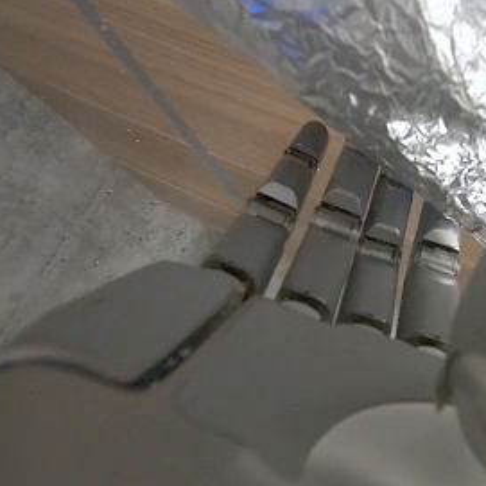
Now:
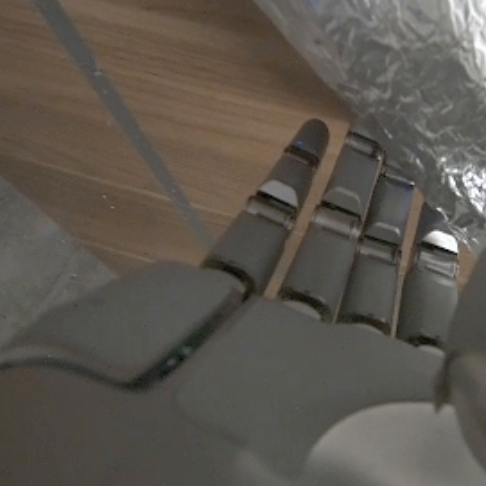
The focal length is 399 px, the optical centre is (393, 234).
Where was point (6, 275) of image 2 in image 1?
[48, 190]
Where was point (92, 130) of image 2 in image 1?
[108, 74]
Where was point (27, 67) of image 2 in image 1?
[39, 10]
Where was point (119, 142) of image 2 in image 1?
[134, 89]
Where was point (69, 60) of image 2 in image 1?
[75, 10]
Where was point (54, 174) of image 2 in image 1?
[82, 104]
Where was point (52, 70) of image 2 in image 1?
[62, 17]
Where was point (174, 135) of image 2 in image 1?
[184, 92]
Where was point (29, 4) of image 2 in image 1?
out of view
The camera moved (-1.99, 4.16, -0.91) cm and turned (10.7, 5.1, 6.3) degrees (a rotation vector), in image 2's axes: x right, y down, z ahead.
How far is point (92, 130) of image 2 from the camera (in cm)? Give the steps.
In image 1: (108, 74)
Lens distortion: small, but non-square pixels can throw off triangulation
Estimated depth ≈ 29.3 cm
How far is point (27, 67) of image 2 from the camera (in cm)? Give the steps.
In image 1: (39, 10)
Lens distortion: small, but non-square pixels can throw off triangulation
Estimated depth ≈ 25.2 cm
